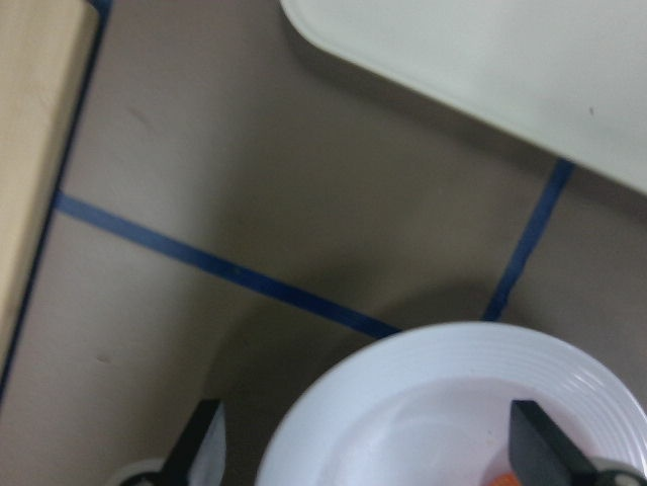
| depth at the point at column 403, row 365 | 9.6 in. |
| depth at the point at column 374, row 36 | 9.9 in. |
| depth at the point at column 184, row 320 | 10.7 in. |
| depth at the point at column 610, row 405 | 10.1 in. |
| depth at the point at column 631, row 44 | 10.1 in. |
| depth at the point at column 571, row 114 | 10.3 in. |
